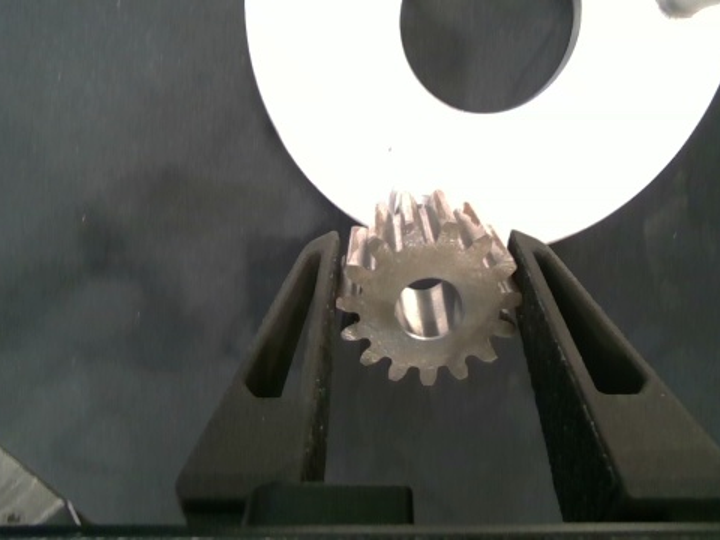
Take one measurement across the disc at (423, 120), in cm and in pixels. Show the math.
True size ≈ 12.5 cm
Edges: (272, 120), (699, 120)
Apparent size = 699 - 272 = 427 px
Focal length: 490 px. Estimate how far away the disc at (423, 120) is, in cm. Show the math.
Depth = focal length * true size / apparent size = 490 * 12.5 / 427 = 14.3 cm
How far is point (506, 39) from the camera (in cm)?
13.9
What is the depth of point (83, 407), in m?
0.200
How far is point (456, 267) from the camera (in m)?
0.104
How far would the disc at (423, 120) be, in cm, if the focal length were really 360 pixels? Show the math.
Depth = focal length * true size / apparent size = 360 * 12.5 / 427 = 10.5 cm
